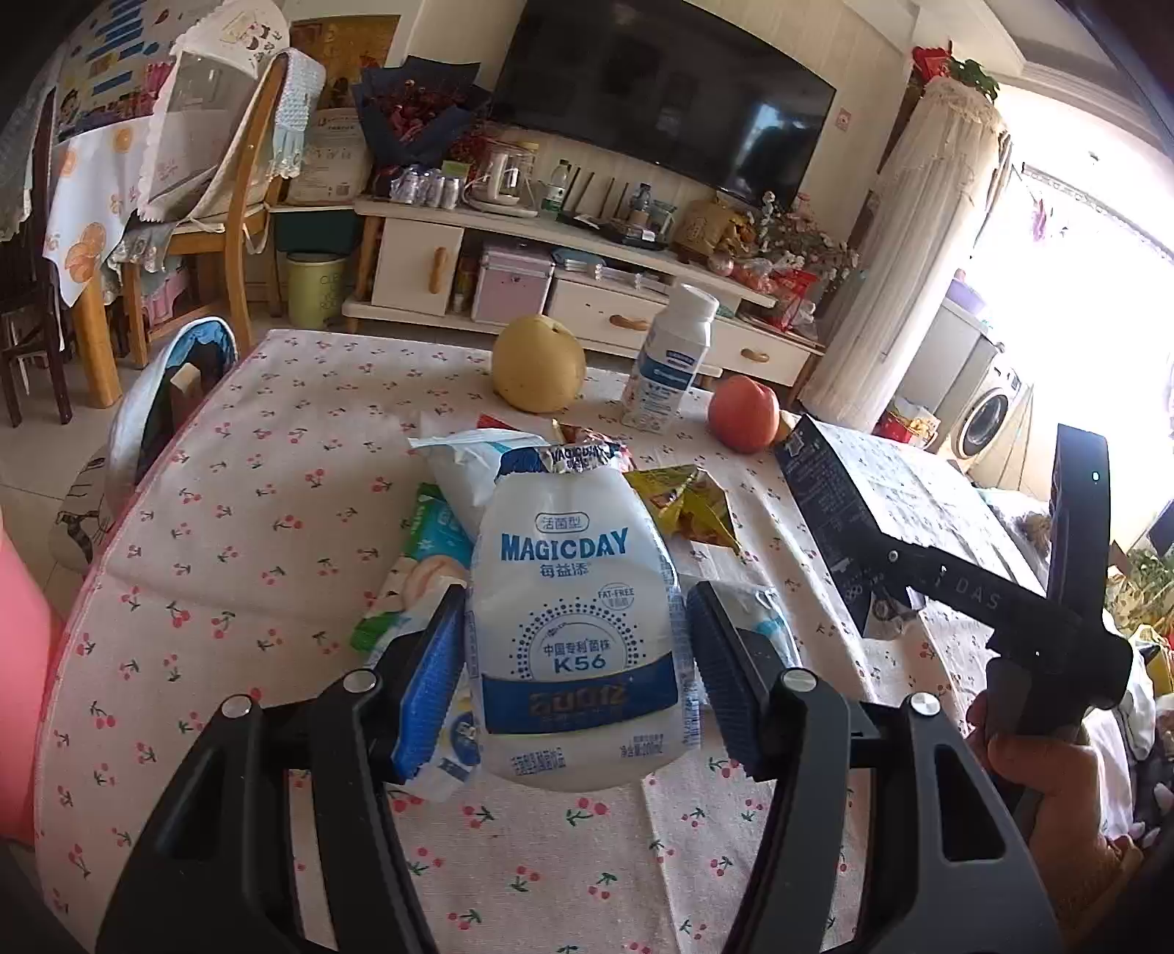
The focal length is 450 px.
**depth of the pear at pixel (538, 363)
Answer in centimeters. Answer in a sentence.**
From the viewpoint of this photo, the pear at pixel (538, 363) is 34.5 cm away.

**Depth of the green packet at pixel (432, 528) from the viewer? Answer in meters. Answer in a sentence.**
The green packet at pixel (432, 528) lies at roughly 0.228 m from the camera.

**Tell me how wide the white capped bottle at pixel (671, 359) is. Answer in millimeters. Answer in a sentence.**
Edge to edge, the white capped bottle at pixel (671, 359) spans 54 mm.

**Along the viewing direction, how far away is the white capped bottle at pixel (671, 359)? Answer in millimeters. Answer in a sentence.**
In this image, the depth of the white capped bottle at pixel (671, 359) is roughly 371 mm.

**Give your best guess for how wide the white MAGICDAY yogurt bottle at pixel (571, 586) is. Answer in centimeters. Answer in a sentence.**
Measured across, the white MAGICDAY yogurt bottle at pixel (571, 586) comes to 5.5 cm.

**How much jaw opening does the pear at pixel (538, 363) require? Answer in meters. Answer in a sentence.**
To grasp the pear at pixel (538, 363), the gripper must open about 0.078 m.

